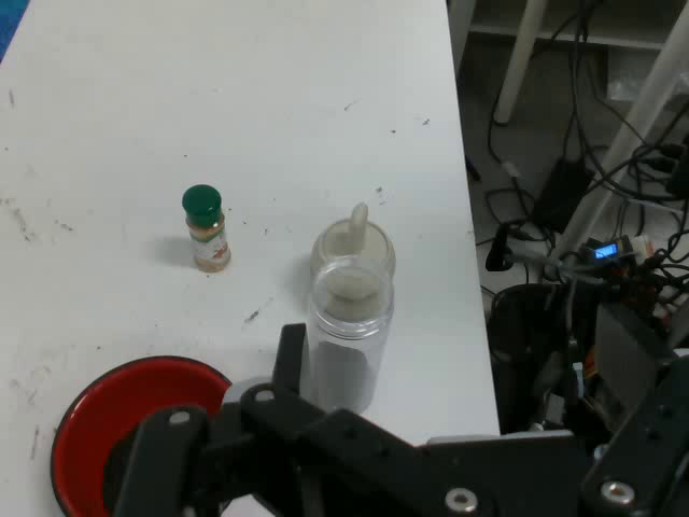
From where this photo was taken, how far away is the surface at 168,176? Reply in plain English.
=> About 29.7 inches.
How far are the surface at 3,396 and the surface at 532,169 from each other? Reply in plain English.
=> About 49.1 inches.
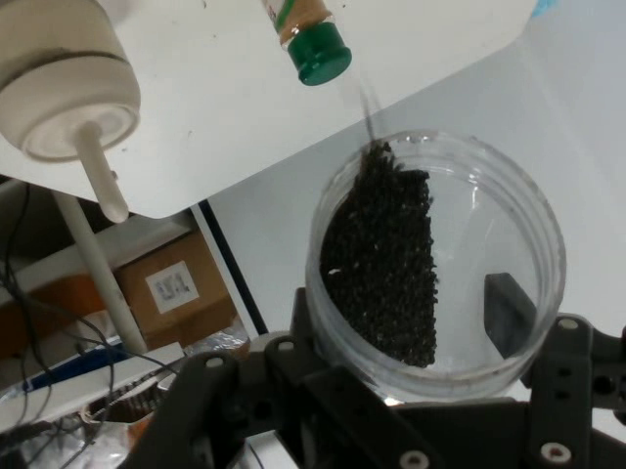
From where this photo was taken, how far away is the surface at 170,290? Reply in plain English.
=> About 56.0 inches.
How far are the surface at 284,187 and the surface at 160,301 from each other? Reply in plain English.
=> About 19.1 inches.
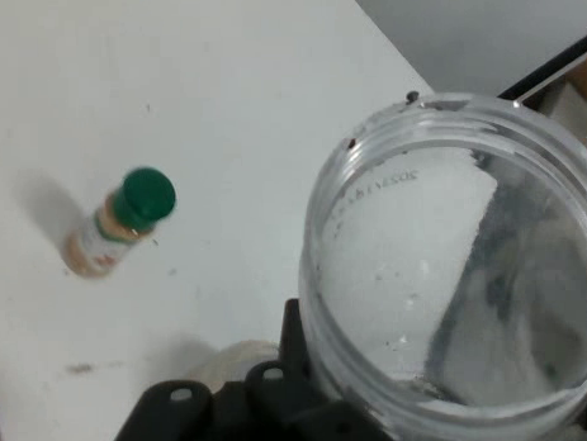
From where this photo was taken, how far away is the green-capped spice bottle at 118,221? Reply in plain English.
=> About 19.1 inches.
How far are the green-capped spice bottle at 118,221 and the surface at 17,351 from each other? Reply in plain English.
=> About 4.2 inches.
